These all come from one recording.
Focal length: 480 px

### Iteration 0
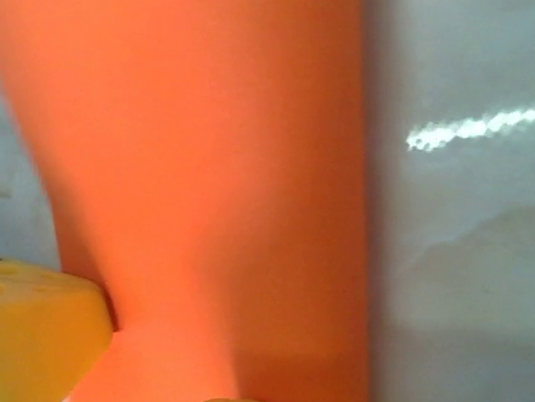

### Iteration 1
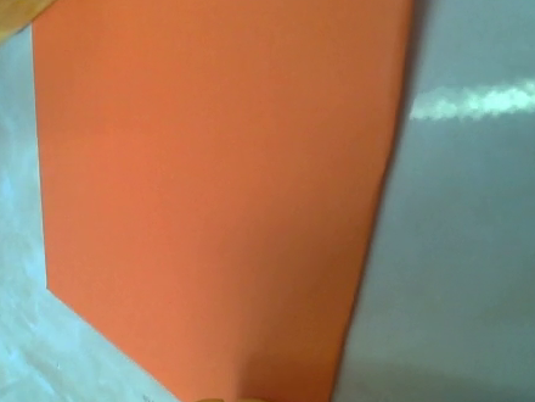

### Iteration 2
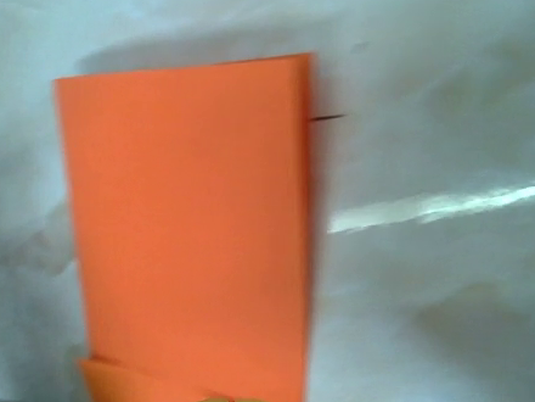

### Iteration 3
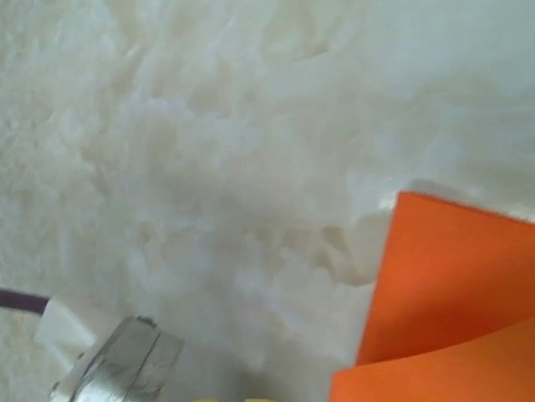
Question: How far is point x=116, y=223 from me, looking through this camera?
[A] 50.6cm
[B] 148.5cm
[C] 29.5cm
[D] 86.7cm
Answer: C

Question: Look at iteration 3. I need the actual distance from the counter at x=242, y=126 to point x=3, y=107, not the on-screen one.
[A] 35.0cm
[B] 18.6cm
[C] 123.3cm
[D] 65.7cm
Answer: A

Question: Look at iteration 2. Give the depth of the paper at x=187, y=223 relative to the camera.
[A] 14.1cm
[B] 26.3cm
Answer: A

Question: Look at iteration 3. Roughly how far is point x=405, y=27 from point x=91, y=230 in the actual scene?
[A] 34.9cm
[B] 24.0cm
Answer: B

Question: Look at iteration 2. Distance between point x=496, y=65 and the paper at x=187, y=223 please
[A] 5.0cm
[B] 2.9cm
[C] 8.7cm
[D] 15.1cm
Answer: C

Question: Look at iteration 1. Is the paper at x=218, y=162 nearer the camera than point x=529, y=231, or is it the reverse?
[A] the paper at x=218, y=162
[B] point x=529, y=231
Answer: B

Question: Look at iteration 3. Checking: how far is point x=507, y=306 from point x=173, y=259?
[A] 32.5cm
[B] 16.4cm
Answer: B

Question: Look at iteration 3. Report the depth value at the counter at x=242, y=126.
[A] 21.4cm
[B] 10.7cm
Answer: A

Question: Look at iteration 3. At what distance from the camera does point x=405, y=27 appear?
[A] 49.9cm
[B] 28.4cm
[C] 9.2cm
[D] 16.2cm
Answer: D

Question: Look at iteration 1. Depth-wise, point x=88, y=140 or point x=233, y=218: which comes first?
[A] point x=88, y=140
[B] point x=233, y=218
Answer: B

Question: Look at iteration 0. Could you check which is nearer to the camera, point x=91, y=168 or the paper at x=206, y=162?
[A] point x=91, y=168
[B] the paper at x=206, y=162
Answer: B

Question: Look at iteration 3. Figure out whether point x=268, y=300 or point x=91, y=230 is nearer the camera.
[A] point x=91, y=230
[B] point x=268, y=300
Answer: B

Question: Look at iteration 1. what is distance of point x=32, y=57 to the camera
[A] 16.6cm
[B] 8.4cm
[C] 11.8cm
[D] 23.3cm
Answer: C

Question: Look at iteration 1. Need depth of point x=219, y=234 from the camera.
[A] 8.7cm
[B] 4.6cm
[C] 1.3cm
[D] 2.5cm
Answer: A

